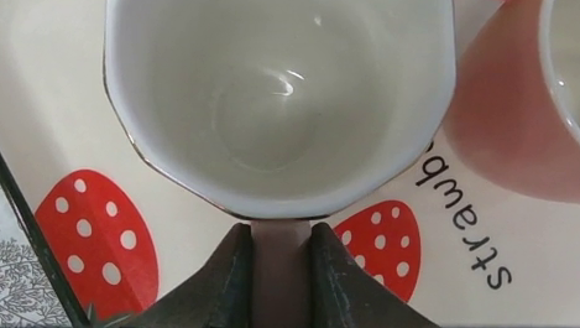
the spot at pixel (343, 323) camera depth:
78 mm
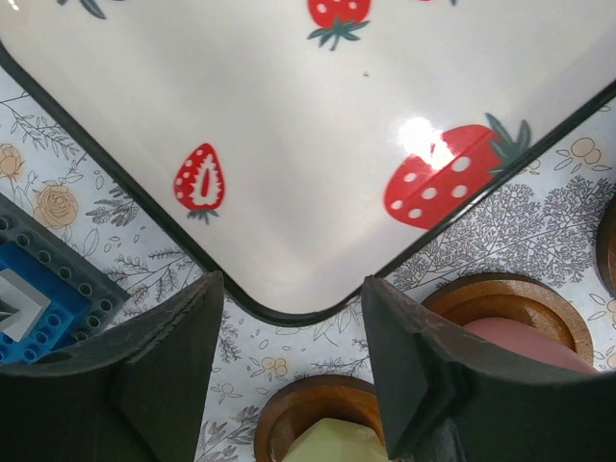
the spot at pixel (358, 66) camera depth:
216 mm
